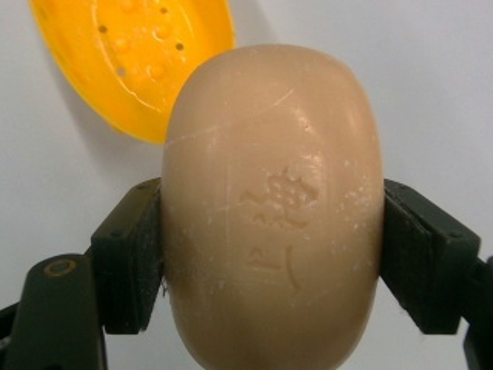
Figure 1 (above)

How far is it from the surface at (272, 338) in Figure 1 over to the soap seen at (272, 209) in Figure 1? 2.9 cm.
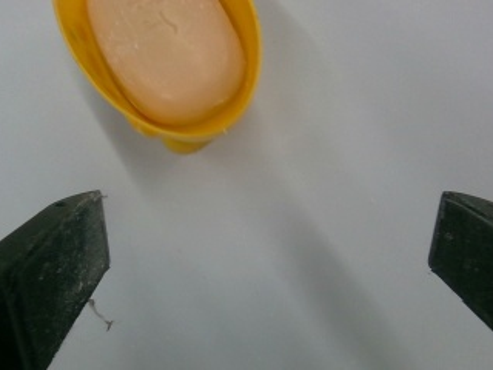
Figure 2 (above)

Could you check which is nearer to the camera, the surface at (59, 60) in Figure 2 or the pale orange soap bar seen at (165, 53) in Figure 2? The pale orange soap bar seen at (165, 53) in Figure 2.
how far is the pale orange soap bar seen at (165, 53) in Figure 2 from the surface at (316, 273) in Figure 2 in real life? 11.8 cm.
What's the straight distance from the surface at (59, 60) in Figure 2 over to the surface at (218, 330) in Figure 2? 18.0 cm.
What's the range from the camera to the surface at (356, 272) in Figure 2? 15.5 cm.
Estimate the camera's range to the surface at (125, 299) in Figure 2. 16.1 cm.
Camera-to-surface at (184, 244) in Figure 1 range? 7.3 cm.
